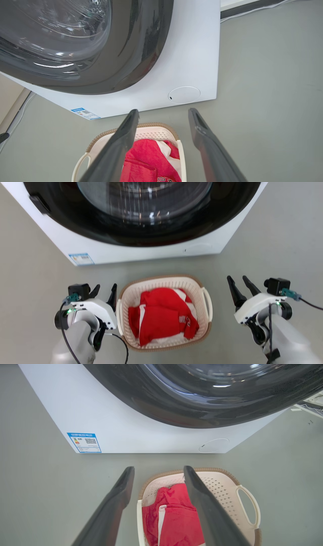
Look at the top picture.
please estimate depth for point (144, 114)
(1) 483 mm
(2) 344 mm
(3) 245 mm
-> (1)
